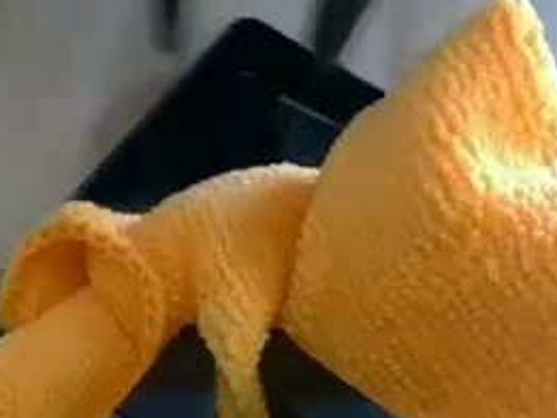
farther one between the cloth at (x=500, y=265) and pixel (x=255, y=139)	pixel (x=255, y=139)
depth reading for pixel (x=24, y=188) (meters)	0.135
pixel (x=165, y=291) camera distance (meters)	0.097
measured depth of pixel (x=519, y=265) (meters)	0.094
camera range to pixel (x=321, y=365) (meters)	0.092
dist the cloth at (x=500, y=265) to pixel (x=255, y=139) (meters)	0.072
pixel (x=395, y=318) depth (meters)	0.095
